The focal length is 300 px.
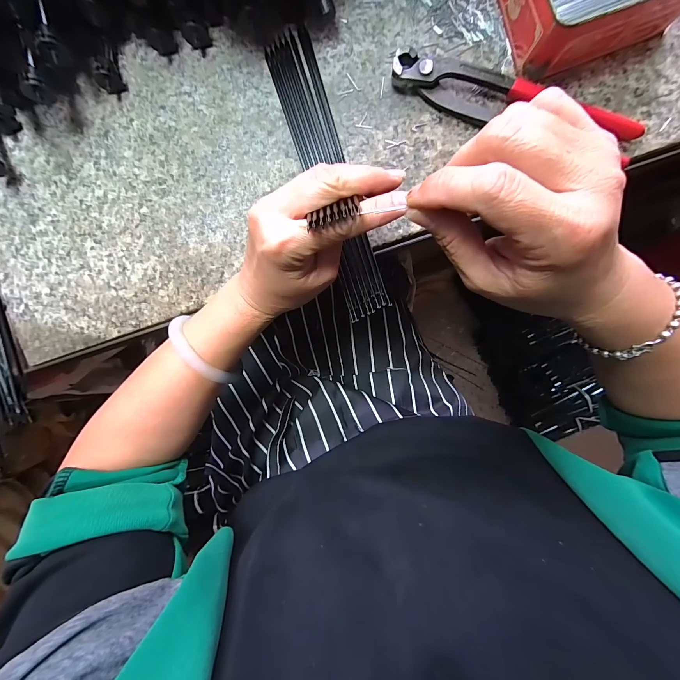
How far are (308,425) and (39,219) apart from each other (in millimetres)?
338

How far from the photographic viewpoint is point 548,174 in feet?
0.373

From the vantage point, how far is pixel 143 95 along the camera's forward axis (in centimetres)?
26.0

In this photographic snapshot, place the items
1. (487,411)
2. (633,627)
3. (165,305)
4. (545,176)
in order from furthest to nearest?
(487,411) → (165,305) → (633,627) → (545,176)

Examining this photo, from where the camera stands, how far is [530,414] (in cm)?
89.6

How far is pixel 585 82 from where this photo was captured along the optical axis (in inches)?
9.31

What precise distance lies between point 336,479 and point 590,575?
166 millimetres

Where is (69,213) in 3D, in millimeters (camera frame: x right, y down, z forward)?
(-249, -117, 274)

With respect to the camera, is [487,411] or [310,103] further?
[487,411]

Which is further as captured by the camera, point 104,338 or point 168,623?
point 104,338

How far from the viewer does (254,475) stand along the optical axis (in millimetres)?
388

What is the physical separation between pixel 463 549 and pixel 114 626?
20.0 centimetres

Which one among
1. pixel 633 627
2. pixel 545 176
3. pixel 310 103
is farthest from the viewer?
pixel 310 103

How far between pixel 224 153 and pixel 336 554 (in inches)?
12.71

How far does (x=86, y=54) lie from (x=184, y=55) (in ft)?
0.290

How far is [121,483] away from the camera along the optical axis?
21.0cm

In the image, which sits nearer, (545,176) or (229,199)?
(545,176)

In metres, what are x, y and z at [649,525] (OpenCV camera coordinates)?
(0.182, 0.109, 0.175)

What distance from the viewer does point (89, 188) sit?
0.271 metres

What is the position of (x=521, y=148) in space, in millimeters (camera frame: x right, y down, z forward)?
(68, -72, 112)

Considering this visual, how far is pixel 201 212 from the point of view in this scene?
0.266 metres

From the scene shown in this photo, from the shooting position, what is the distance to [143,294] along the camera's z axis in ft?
0.908

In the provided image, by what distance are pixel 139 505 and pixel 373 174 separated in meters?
0.270
